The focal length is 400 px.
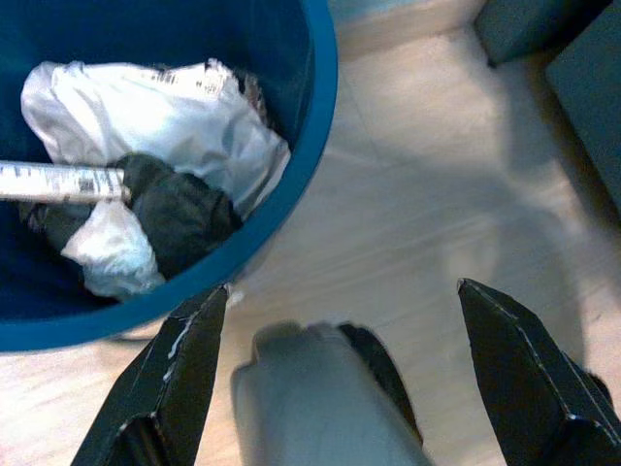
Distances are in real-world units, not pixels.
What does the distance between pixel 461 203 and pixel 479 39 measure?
0.869ft

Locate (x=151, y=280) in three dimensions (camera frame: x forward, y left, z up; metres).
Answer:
(0.295, 0.119, -0.035)

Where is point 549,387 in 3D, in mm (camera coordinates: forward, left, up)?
(70, -42, -27)

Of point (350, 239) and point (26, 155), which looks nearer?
point (26, 155)

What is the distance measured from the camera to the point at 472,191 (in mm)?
550

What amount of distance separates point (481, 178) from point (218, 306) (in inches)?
20.82

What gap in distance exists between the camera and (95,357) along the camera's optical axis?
463 mm

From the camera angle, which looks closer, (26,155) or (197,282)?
(197,282)

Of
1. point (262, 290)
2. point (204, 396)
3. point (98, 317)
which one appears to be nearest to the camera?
point (204, 396)

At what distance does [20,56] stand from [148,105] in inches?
5.00

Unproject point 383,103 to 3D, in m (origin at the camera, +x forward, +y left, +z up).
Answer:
(0.567, -0.101, 0.185)

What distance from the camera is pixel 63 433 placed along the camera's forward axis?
0.443m

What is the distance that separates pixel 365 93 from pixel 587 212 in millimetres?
358

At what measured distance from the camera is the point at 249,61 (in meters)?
0.383

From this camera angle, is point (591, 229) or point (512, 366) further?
point (591, 229)

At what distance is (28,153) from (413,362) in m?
0.467

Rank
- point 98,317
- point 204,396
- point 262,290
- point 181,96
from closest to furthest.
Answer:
point 204,396 → point 98,317 → point 181,96 → point 262,290

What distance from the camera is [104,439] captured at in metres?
0.062

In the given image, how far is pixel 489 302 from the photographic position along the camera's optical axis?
9.6 centimetres

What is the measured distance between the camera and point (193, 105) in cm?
33.9

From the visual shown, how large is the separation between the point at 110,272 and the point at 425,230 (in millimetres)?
381

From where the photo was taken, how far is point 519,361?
0.262 ft

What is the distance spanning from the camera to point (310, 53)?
0.239m
